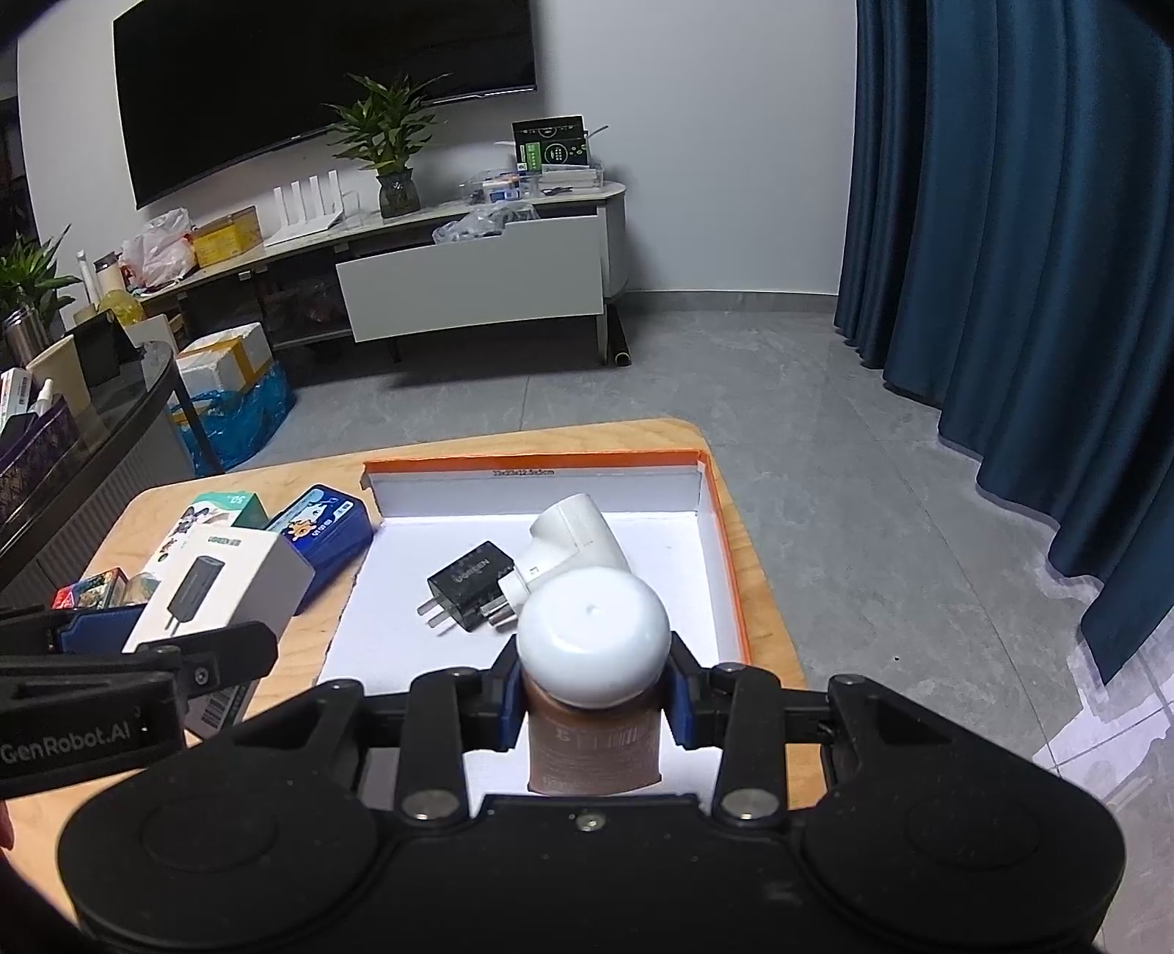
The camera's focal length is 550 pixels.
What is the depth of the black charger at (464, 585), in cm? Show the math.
True span ≈ 3.9 cm
Edge pixels: (450, 564), (487, 620)
Apparent span = √((487 − 450)² + (620 − 564)²) = 67 px
Distance from the camera = focal length × true span / apparent span = 550 × 3.9 / 67 = 32.0 cm
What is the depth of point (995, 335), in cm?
87.3
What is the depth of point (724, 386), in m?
1.31
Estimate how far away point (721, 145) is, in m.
1.31
